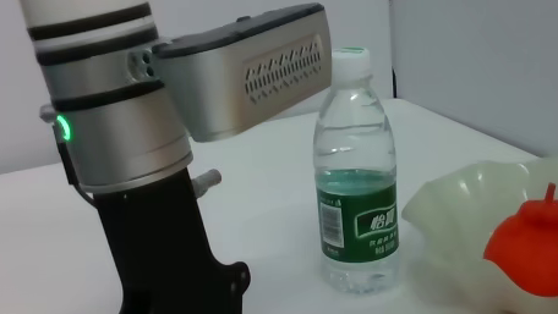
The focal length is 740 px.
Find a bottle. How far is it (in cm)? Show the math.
Pixel: (357, 175)
Edge pixels: (349, 47), (360, 292)
Size in pixels = sqrt((360 - 349)**2 + (292 - 47)**2) = 245 px
Real size ~ 17.8 cm
Distance = focal length * real size / size in pixels = 740 * 17.8 / 245 = 53.8 cm
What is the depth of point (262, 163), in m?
0.83
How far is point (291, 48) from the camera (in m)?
0.37
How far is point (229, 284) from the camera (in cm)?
42.5
